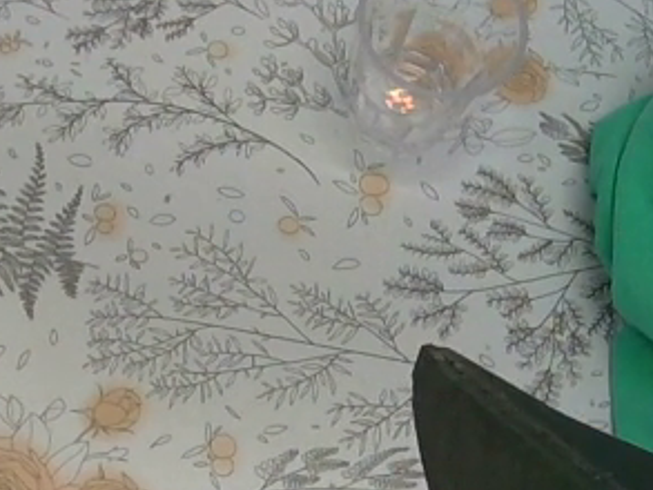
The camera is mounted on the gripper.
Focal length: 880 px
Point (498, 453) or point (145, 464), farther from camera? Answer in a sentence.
Between point (498, 453) and point (145, 464), the object deeper in the scene is point (145, 464).
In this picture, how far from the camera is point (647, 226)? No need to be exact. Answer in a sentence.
Relative to the camera, point (647, 226) sits at a depth of 36 cm.
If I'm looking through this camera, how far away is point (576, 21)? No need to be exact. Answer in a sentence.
In camera coordinates, point (576, 21) has a depth of 43 cm.
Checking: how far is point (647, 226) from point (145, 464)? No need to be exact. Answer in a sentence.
The distance separating point (647, 226) and point (145, 464) is roughly 22 cm.
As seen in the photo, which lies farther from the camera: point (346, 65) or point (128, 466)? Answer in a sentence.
When point (346, 65) and point (128, 466) are compared by camera distance, the farther is point (346, 65).
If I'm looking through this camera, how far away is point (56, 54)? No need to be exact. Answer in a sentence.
Point (56, 54) is at a depth of 38 cm.
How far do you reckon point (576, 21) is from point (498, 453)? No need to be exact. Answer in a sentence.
Between point (576, 21) and point (498, 453), the distance is 36 cm.
